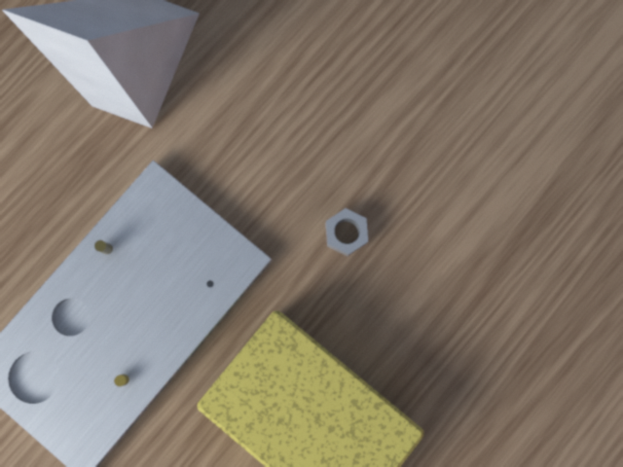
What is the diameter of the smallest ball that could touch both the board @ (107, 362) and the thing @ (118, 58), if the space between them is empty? Roughly 24 mm.
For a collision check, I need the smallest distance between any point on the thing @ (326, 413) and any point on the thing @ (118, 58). Roughly 147 mm.
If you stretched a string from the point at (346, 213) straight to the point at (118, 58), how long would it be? Roughly 170 mm.
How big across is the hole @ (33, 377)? Roughly 32 mm.
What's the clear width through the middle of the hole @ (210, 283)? Roughly 5 mm.
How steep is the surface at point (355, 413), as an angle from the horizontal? Roughly 0 deg.
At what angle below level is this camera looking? Roughly 83 deg.
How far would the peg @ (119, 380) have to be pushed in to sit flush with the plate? Roughly 9 mm.
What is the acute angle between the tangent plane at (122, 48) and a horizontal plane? Roughly 90 deg.
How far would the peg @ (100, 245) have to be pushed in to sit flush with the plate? Roughly 17 mm.
